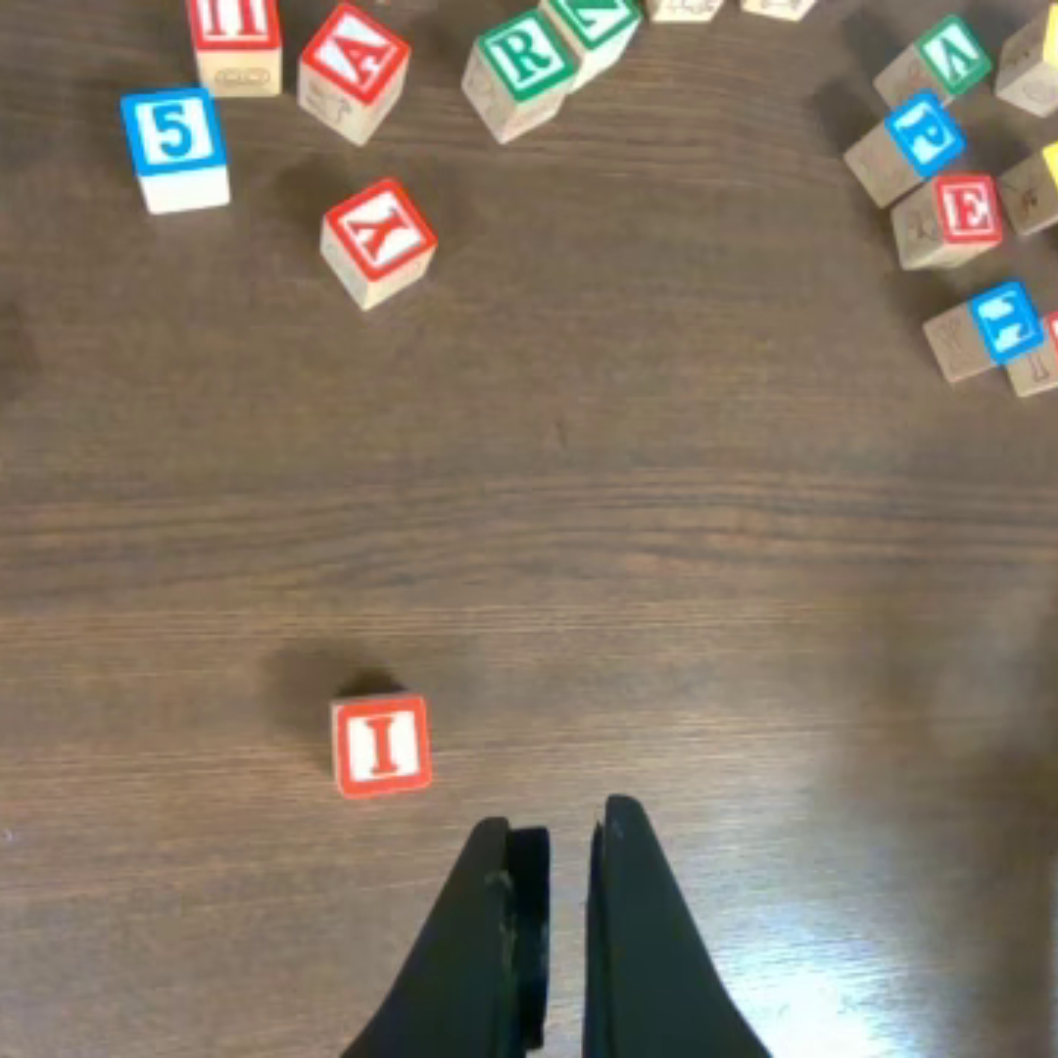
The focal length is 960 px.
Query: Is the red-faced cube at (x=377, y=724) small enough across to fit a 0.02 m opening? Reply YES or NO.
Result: NO
